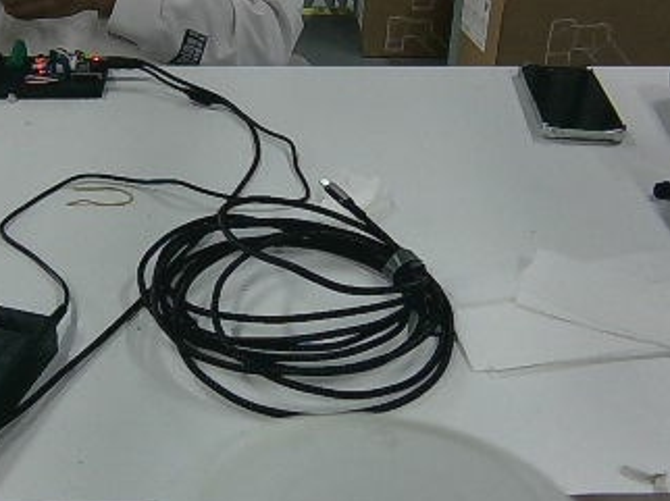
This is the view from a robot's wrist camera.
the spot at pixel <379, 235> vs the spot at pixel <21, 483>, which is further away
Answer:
The spot at pixel <379, 235>.
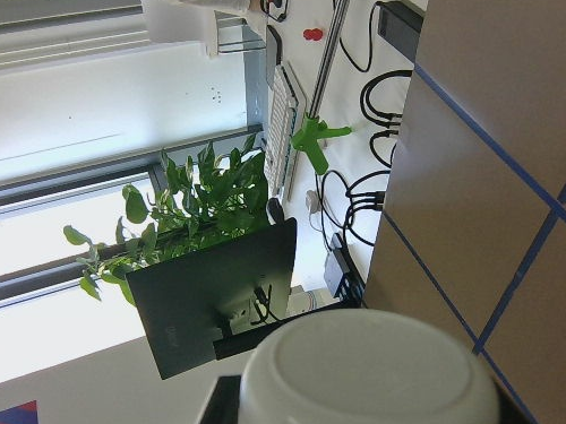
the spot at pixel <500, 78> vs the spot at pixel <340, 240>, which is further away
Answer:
The spot at pixel <340, 240>.
